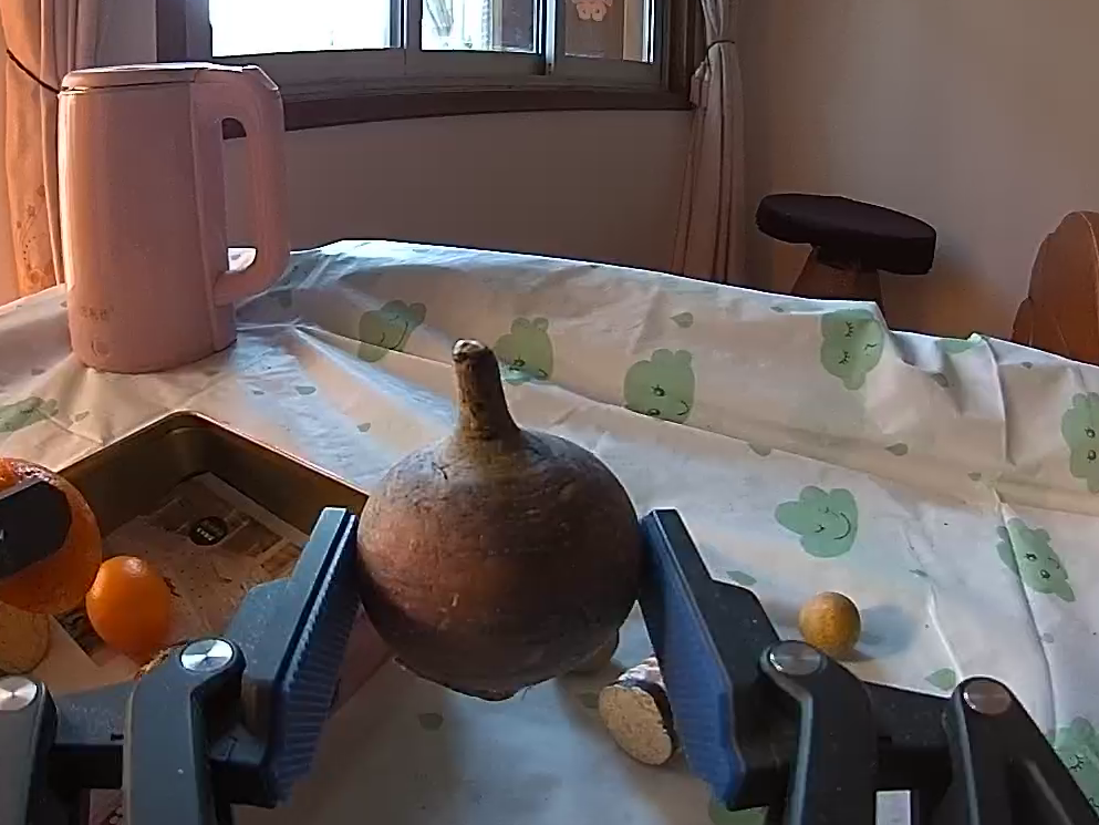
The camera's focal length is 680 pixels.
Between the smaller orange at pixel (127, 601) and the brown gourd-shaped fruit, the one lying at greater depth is the smaller orange.
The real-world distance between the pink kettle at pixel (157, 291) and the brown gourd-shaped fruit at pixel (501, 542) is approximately 420 mm.
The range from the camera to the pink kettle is 435 mm.
